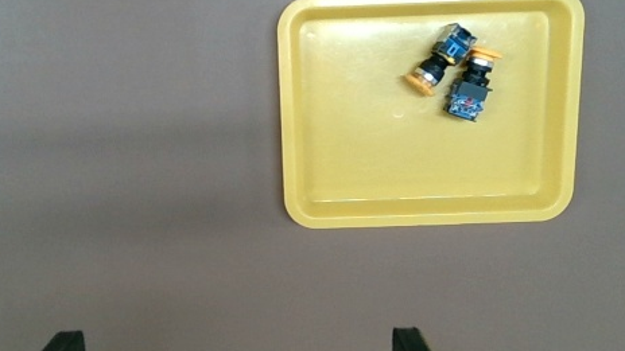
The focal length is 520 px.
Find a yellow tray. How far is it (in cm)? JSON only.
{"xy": [376, 156], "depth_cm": 62.3}
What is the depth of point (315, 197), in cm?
63.4
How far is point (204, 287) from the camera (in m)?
0.660
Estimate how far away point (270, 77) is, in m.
0.608
